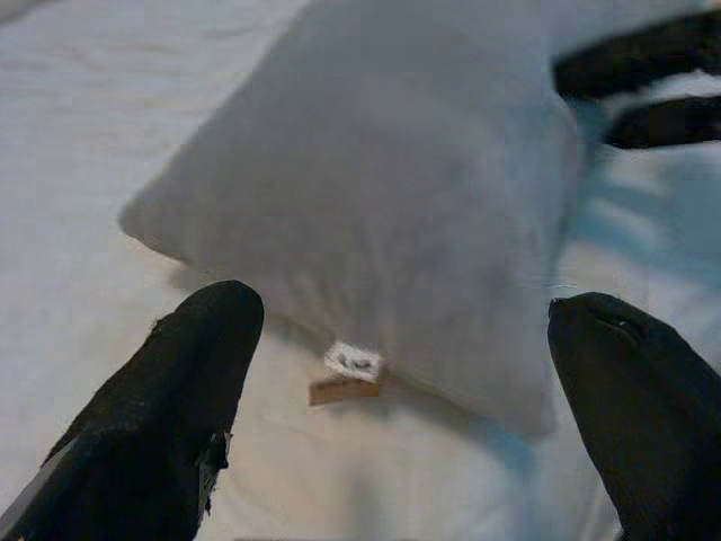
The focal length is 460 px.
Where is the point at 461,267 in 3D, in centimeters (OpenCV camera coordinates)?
(4.0, -0.1, 19.1)

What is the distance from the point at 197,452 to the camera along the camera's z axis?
0.070 meters

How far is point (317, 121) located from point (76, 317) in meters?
0.261

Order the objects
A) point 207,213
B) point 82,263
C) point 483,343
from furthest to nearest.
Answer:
1. point 82,263
2. point 207,213
3. point 483,343

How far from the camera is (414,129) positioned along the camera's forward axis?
0.205 metres

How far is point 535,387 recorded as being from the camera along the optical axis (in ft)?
0.633

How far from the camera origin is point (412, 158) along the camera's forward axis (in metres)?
0.201

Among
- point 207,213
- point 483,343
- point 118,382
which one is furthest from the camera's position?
point 207,213

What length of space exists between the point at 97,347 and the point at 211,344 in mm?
309

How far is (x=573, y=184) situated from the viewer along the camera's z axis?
0.753ft

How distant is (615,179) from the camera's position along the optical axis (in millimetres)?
344

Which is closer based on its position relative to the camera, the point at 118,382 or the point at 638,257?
the point at 118,382

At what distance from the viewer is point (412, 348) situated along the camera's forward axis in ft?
0.664

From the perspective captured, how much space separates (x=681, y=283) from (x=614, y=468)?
0.285m

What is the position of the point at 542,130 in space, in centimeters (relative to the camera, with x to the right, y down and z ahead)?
(8.3, -6.6, 21.4)

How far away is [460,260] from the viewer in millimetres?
191

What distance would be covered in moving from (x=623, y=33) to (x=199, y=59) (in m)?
0.521

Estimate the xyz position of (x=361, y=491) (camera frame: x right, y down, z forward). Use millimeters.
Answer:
(-2, 119, 247)

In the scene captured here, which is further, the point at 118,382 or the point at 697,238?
the point at 697,238

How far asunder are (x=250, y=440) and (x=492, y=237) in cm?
18.2

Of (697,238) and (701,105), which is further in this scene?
(697,238)

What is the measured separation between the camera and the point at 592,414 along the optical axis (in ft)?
0.273

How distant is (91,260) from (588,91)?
0.392 metres
